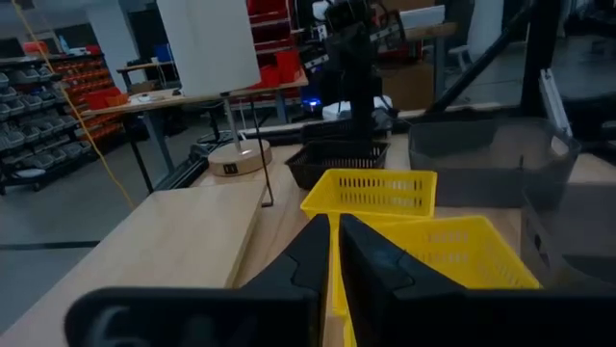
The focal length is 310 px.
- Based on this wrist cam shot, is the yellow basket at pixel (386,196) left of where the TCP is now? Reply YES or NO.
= NO
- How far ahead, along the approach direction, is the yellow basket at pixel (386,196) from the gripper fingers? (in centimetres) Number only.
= 31.2
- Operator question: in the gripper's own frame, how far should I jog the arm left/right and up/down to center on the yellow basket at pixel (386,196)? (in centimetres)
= 9.7 right, then 12.3 down
